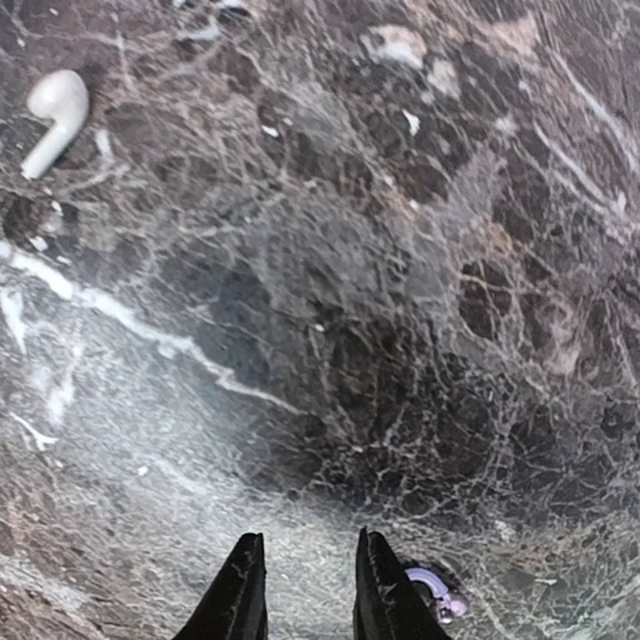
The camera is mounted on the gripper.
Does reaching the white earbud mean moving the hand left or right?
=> Left
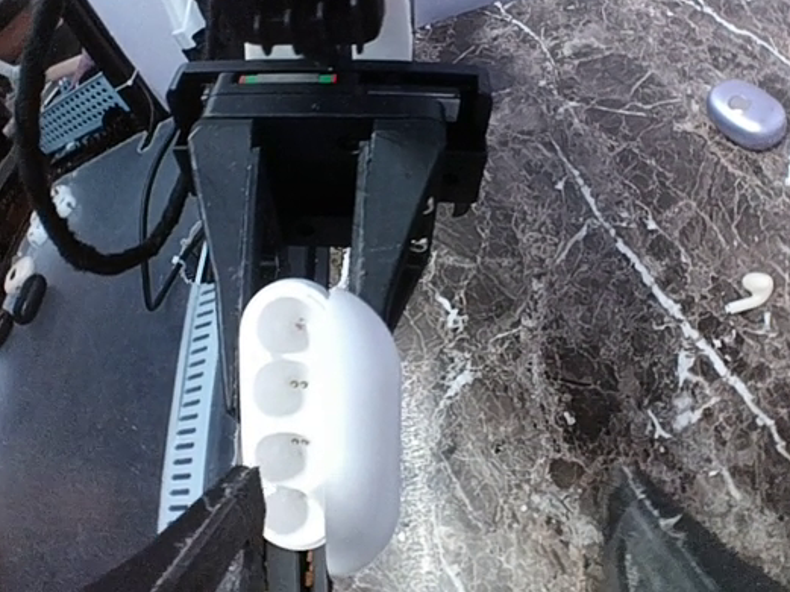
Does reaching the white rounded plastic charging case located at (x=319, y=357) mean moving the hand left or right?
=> Left
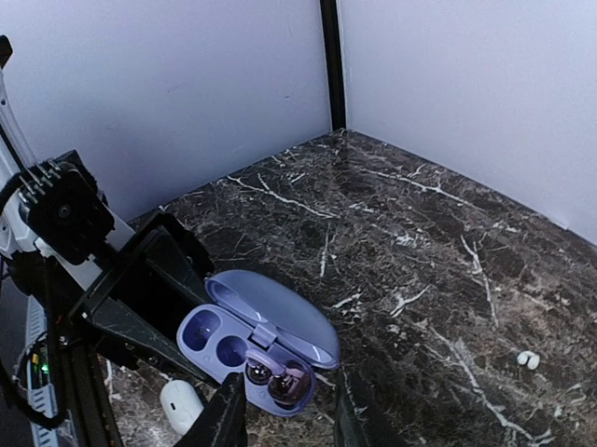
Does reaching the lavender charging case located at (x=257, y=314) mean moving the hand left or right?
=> Left
